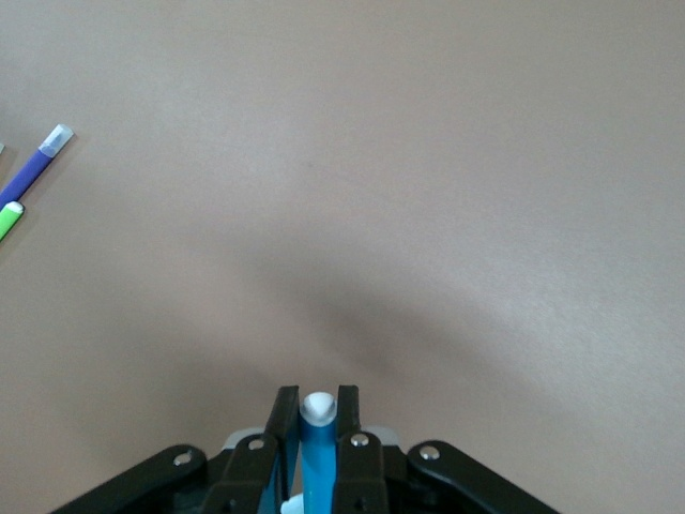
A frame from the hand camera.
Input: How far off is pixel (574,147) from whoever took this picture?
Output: roughly 11.8 in
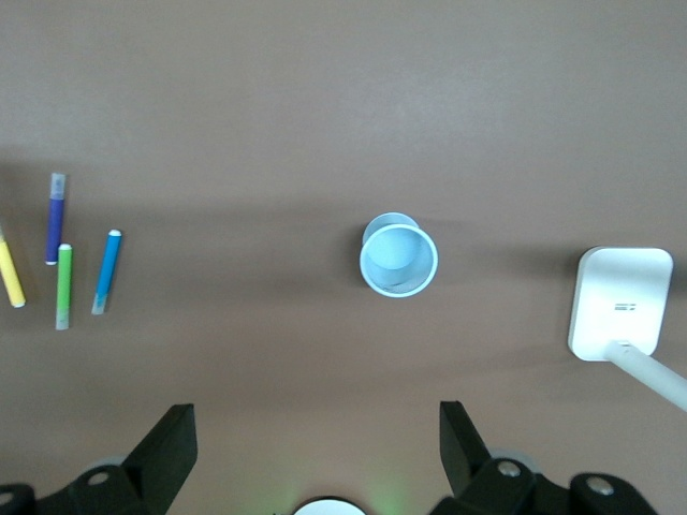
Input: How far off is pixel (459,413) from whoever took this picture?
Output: roughly 5.3 in
